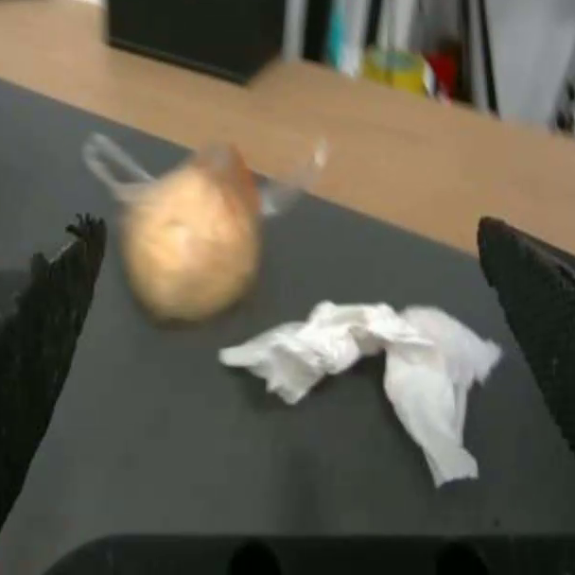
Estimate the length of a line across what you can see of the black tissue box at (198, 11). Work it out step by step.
Real size ≈ 23.1 cm
Opposite edges: (103, 1), (284, 21)
Apparent size = √((284 - 103)² + (21 - 1)²) = 182 px
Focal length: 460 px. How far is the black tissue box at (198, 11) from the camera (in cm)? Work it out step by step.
Distance from the camera = focal length × real size / apparent size = 460 × 23.1 / 182 = 58.4 cm
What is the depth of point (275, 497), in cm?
20.2
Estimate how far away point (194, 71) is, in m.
0.568
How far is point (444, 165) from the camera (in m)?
0.440
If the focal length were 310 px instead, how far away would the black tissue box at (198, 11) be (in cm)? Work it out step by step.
Distance from the camera = focal length × real size / apparent size = 310 × 23.1 / 182 = 39.3 cm
